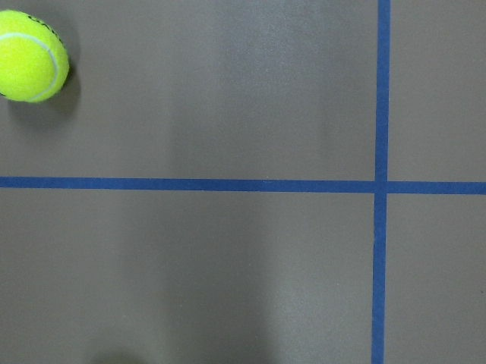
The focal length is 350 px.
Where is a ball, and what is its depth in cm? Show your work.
Position in the image: (34, 60)
Opposite edges: (34, 17), (34, 101)
Size in the image = 101 - 17 = 84 px
True size: about 6.3 cm
Depth = focal length * true size / size in the image = 350 * 6.3 / 84 = 26.2 cm
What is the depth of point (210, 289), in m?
0.304
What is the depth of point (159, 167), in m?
0.306
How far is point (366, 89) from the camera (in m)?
0.290
